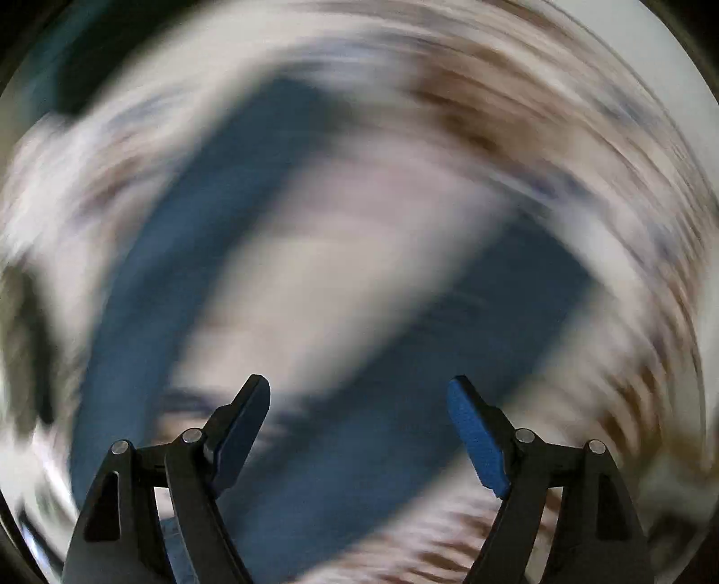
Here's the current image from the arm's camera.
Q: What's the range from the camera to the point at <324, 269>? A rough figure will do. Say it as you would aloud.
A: Seventeen centimetres
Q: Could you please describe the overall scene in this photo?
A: The view is badly blurred, apparently by motion, and looks out past two dark gripper fingers at the bottom. Beyond them are two long dark blue shapes against a pale background with brownish and bluish patterned areas. Darker shapes show near the corners, but their details are hard to make out.
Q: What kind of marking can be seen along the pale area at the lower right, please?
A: Blurry brownish stripes.
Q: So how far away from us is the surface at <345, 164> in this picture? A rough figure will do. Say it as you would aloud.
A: Sixteen centimetres
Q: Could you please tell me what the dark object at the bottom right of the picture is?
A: It is one of the gripper's fingers, with a blue pad on its inner side.
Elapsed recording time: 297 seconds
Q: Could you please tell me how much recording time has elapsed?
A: 297 seconds.
